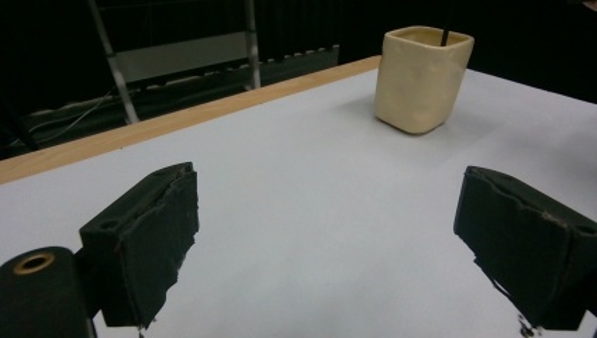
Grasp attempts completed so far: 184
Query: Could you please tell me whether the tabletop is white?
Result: Yes, it is.
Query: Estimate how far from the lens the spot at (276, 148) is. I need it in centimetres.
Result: 36.7 centimeters
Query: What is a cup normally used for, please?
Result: Holding drinks or small items.
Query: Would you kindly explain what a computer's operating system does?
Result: It manages the computer's hardware and lets other programs run.
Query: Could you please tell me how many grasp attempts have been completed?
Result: 184 grasp attempts.
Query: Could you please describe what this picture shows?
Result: A cream, square-sided cup stands on a white tabletop with a wooden edge, with two dark gripper fingers in the foreground and a dark background behind.
